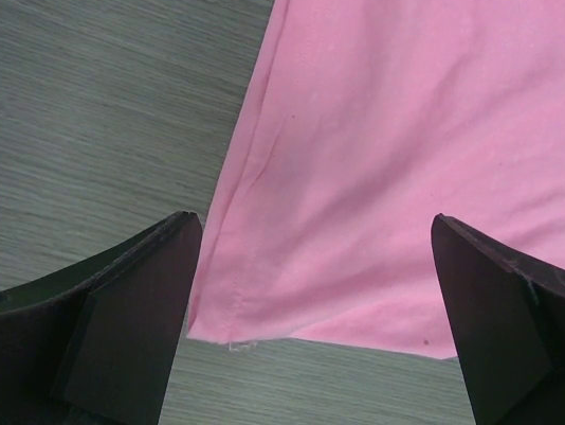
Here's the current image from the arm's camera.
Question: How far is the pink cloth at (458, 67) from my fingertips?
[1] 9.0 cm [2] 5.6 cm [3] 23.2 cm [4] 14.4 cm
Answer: [4] 14.4 cm

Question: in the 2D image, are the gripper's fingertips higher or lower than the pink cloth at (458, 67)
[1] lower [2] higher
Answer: [1] lower

